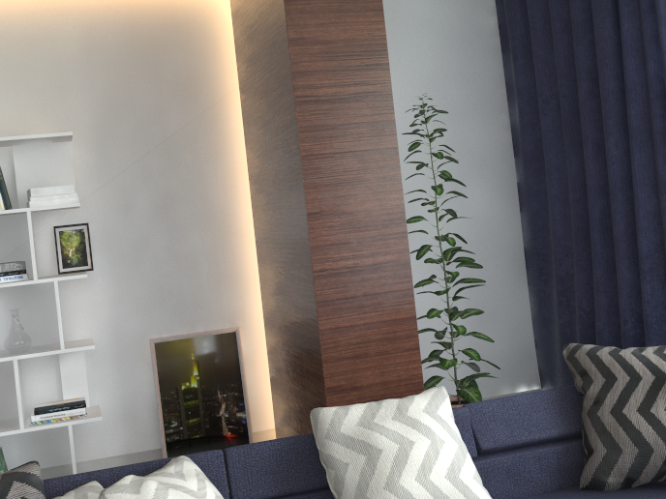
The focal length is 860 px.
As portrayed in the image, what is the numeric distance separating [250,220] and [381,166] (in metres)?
1.23

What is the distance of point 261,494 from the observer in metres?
2.62

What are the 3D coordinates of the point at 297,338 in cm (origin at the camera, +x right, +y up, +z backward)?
(-17, -42, -406)

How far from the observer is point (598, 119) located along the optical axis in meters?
4.38

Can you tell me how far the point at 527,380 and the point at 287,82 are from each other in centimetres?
250

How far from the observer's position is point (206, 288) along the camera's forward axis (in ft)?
15.5

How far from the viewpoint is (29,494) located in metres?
2.35

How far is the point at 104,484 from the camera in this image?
250cm

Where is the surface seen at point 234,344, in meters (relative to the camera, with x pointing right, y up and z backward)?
(-0.55, -0.53, -4.76)

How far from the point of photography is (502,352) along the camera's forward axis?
515 cm

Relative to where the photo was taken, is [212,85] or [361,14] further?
[212,85]

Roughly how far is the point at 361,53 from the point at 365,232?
789 mm

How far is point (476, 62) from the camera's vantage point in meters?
5.07

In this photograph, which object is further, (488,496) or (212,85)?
(212,85)

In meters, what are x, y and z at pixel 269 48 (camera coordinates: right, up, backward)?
(-0.30, 0.94, -3.94)

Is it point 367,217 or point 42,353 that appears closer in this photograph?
point 367,217

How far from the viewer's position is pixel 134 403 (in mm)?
4605

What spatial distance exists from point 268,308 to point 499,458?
76.7 inches

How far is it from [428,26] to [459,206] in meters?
1.07

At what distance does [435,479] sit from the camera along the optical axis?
253 centimetres

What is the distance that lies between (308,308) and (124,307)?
127 cm

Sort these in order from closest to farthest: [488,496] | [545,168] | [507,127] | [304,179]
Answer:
1. [488,496]
2. [304,179]
3. [545,168]
4. [507,127]

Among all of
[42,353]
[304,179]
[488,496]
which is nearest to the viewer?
[488,496]
